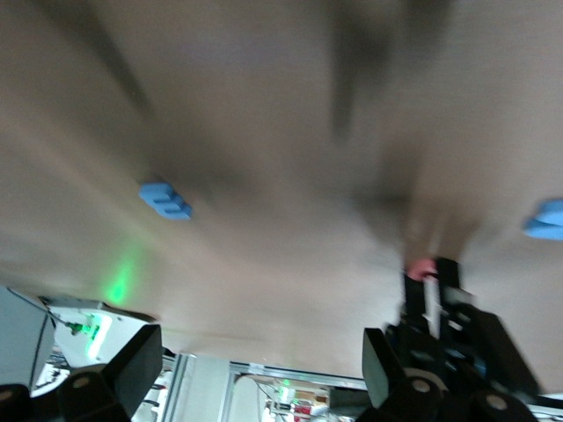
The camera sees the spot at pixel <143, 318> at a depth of 74.0 centimeters.
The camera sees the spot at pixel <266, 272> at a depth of 36.7 centimeters.
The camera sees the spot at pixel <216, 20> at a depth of 12.7 centimeters.
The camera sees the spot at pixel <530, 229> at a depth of 21.2 centimeters.
